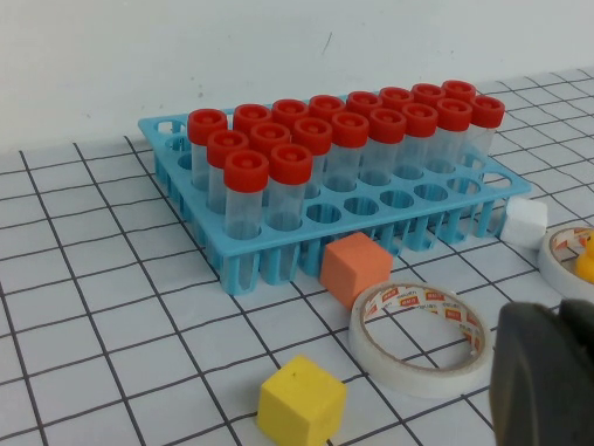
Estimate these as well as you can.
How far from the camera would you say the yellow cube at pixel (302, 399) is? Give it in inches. 15.1
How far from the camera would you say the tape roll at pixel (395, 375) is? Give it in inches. 17.2
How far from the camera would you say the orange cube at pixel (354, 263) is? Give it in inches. 19.3
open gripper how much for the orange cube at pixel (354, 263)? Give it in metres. 0.048
